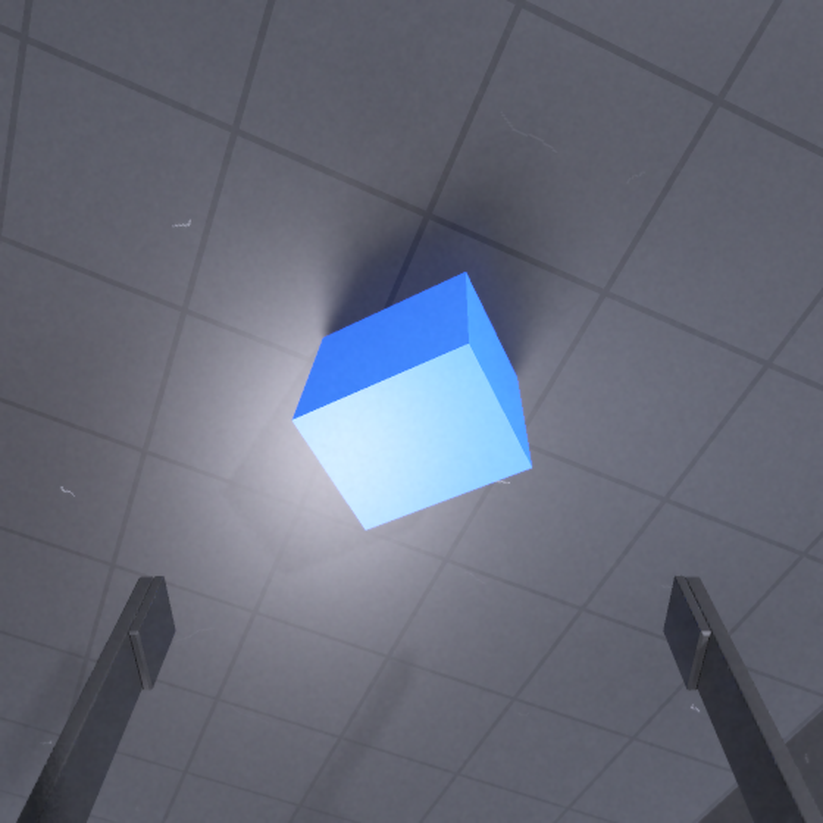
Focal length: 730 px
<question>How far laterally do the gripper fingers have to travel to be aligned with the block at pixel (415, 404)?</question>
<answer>Left: 0.1 cm</answer>
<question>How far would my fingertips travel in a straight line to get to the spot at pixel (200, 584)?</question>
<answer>Around 15.7 cm</answer>
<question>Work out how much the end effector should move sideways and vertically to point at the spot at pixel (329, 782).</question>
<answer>Left: 4.0 cm, down: 20.6 cm</answer>
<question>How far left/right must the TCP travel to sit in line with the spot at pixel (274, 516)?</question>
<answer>Left: 5.1 cm</answer>
